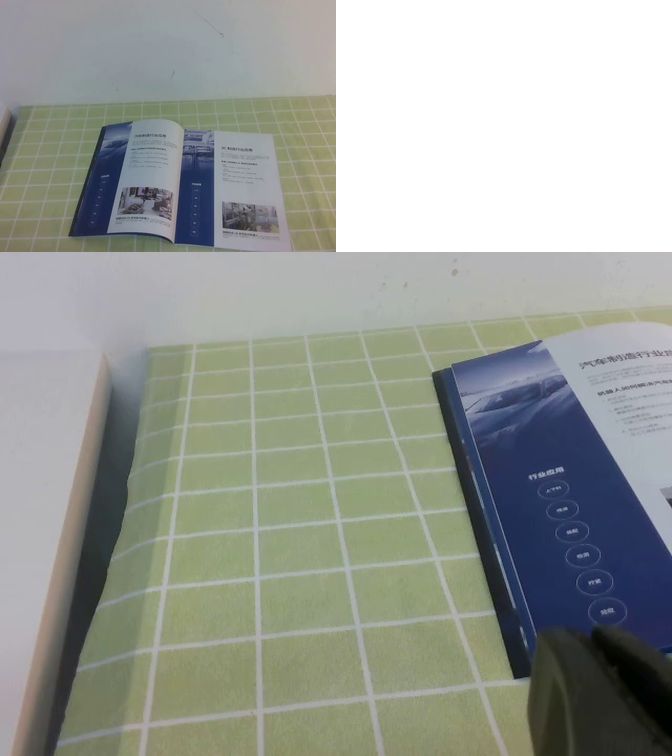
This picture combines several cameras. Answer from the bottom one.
Estimate the distance between the camera and the spot at (x=142, y=600). Give it in meters.
0.359 meters

Which of these two is further from the camera: the spot at (x=133, y=708), the book at (x=568, y=462)?
The book at (x=568, y=462)

Work out which of the spot at (x=423, y=414) and the spot at (x=450, y=500) is closer to the camera.
The spot at (x=450, y=500)

Work out how far the spot at (x=351, y=297) is from the camera's viewpoint. Give it in meters.
0.601 meters

The spot at (x=169, y=445) — depth, in meters?
0.480 meters

Q: distance between the book at (x=568, y=462) and the spot at (x=450, y=500), in meters?
0.078 meters

Estimate depth: the spot at (x=575, y=709). Give it in meters.
0.083 meters

Q: distance between the spot at (x=133, y=708) and the spot at (x=142, y=600), in meters?
0.071 meters

